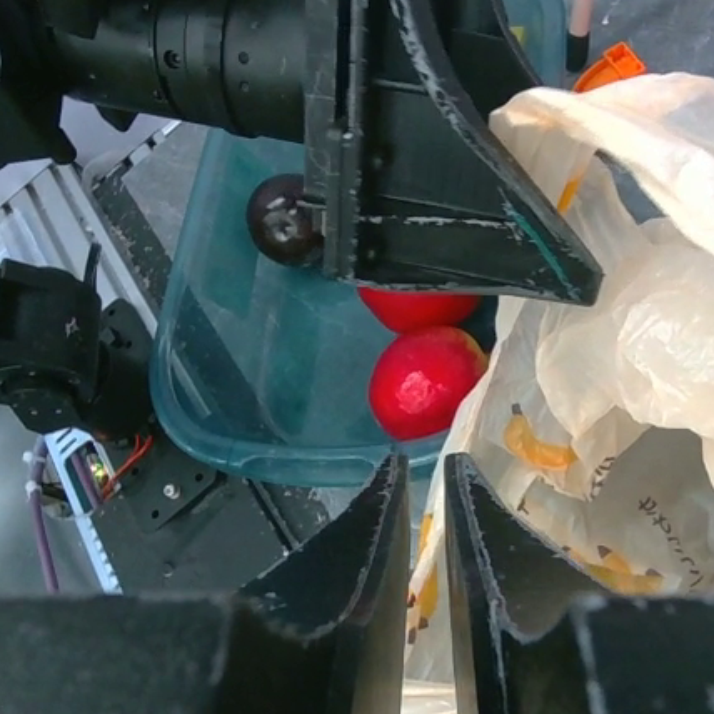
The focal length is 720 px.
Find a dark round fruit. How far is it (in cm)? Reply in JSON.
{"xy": [287, 239], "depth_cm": 50.1}
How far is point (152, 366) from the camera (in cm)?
45.4
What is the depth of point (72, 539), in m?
0.524
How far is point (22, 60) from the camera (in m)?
0.233
